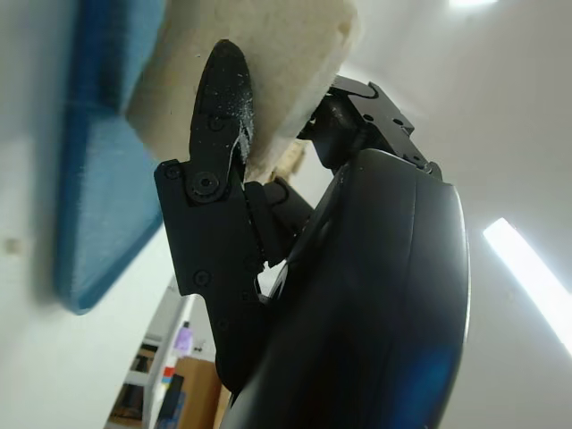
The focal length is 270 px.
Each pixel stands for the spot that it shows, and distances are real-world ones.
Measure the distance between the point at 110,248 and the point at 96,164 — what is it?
0.089 m

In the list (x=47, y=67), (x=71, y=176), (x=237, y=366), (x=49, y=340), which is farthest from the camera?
(x=49, y=340)

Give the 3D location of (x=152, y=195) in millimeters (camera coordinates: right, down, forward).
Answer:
(-115, -14, 248)

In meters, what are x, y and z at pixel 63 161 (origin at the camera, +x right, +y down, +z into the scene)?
(-0.098, -0.022, 0.122)

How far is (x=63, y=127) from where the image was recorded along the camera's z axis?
0.376 feet

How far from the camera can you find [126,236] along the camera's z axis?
0.229 m

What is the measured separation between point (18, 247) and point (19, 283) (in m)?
0.022

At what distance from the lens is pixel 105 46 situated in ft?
0.370

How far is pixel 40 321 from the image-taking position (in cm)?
15.2

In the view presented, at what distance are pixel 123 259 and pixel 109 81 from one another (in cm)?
16.0

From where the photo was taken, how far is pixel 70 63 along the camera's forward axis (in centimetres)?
10.4

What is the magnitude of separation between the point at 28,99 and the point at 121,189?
0.317 ft

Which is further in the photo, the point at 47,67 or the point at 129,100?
the point at 129,100

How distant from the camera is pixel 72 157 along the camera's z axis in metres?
0.123

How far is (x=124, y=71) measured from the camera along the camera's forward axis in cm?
13.4

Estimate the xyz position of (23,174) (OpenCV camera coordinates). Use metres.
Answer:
(-0.100, -0.014, 0.105)

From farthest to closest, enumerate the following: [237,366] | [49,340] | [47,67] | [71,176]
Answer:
[49,340]
[71,176]
[47,67]
[237,366]

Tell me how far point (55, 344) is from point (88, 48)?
0.610 ft

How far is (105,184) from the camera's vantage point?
16.1 centimetres

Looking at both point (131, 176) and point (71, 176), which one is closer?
point (71, 176)

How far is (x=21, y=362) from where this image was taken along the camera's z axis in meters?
0.146

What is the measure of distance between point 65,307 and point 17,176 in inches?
4.27

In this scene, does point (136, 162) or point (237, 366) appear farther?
point (136, 162)
